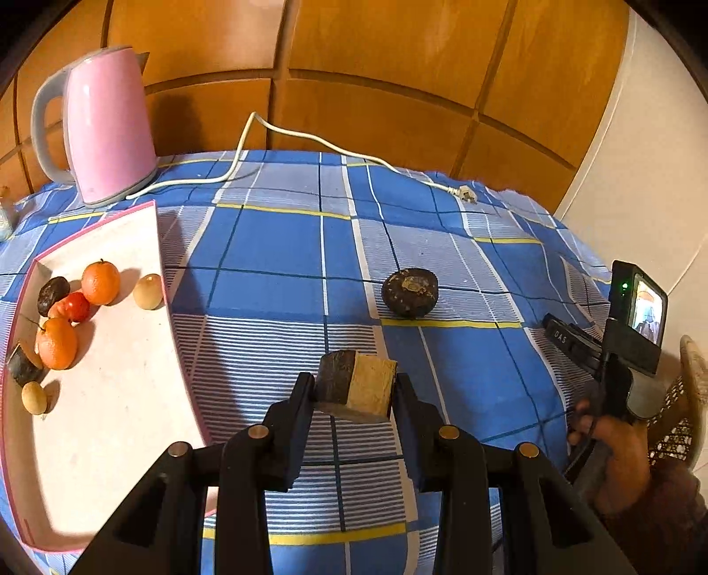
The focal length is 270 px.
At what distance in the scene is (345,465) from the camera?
14.1 centimetres

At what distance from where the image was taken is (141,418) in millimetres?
125

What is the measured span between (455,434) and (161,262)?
0.219 metres

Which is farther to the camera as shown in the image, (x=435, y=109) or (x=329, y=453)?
(x=435, y=109)

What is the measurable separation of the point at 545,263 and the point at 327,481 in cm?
42.4

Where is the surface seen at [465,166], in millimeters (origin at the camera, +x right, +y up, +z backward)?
(252, 315, -505)

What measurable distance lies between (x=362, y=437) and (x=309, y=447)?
33mm

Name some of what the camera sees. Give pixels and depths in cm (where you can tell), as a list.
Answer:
- cut fruit chunk [358, 391]: 9.8 cm
- red fruit [75, 306]
- dark round fruit [410, 294]: 21.9 cm
- pink-rimmed tray [111, 399]
- checked cloth [275, 247]: 25.8 cm

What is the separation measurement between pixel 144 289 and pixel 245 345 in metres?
0.094

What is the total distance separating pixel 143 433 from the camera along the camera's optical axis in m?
0.119

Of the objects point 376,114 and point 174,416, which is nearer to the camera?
point 174,416

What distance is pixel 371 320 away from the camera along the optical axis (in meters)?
0.222

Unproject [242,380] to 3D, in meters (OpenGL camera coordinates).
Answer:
(-0.072, -0.047, -0.164)

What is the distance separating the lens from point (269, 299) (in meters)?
0.215

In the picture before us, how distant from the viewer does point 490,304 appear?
27.1 centimetres

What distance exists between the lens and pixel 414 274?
0.229m

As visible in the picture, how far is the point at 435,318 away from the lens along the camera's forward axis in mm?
239

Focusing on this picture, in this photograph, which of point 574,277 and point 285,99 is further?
point 285,99
